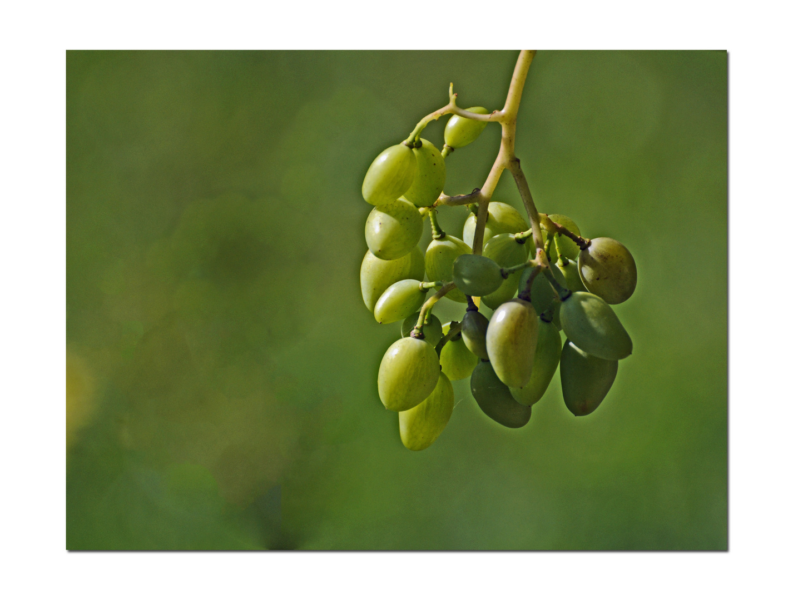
Determine the distance from the grape bunch at (491,276) to the green grape at (512,341). Spell it out. -> two centimetres
Camera-to-spot at (449,359) range? Spell it out. -> twenty-seven centimetres
I want to know how far the spot at (590,339) is from the camera. Spell it out. -> twenty-four centimetres
